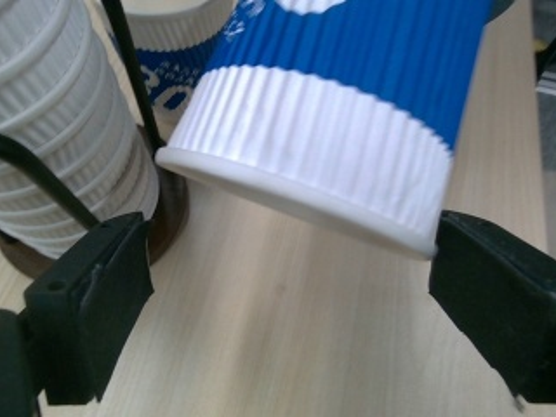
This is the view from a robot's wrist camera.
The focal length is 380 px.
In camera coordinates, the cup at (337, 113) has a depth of 3.3 in.
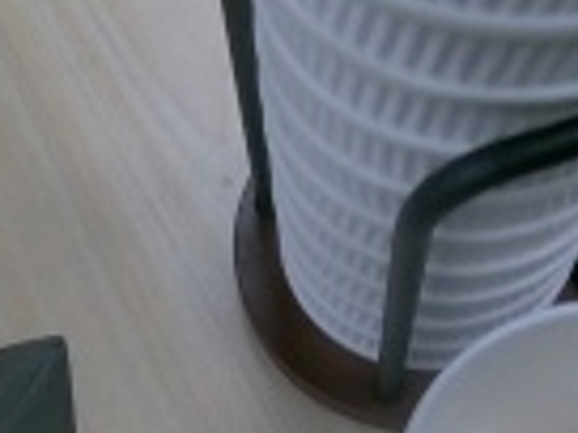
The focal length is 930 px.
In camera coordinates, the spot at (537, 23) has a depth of 4.7 in.
